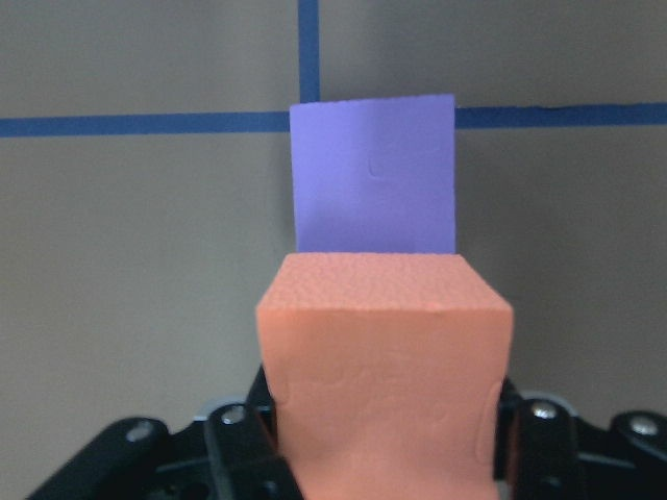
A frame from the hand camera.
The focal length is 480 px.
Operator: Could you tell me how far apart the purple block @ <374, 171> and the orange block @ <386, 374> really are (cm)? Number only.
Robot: 7.7
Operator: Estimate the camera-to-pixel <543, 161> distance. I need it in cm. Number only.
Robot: 22.9
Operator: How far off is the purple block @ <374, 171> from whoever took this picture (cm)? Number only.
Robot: 16.9
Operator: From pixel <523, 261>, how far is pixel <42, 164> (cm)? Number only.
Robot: 25.2
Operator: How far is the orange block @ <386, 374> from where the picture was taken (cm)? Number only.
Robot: 11.8
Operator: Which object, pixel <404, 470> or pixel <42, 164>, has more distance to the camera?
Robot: pixel <42, 164>
